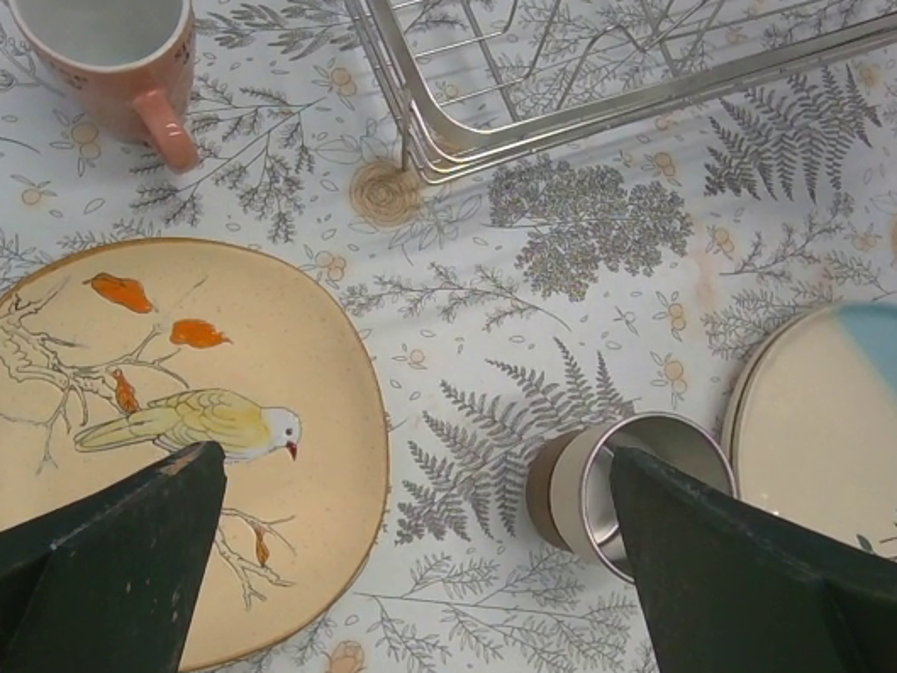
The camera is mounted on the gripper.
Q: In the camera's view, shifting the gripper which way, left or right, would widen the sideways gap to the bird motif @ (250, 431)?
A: Right.
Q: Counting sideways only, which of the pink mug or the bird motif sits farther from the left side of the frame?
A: The bird motif.
